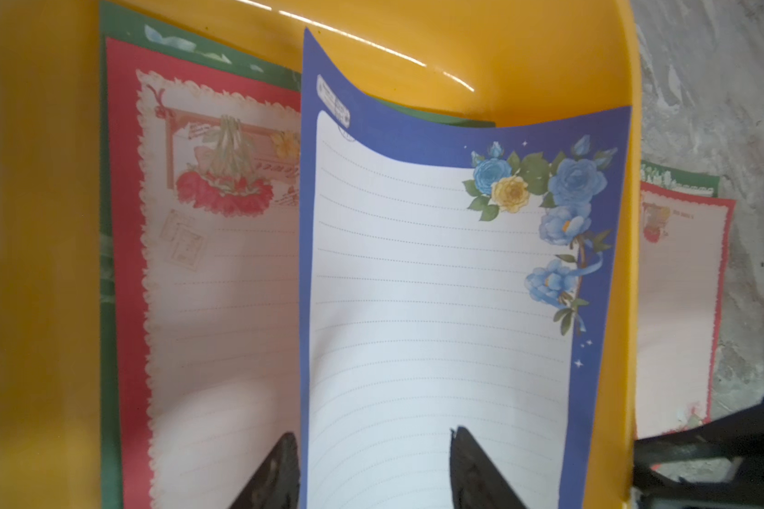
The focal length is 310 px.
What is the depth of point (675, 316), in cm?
29.3
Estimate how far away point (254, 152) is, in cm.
12.1
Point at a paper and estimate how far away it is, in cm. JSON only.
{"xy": [454, 281], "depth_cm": 15.0}
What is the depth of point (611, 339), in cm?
12.3
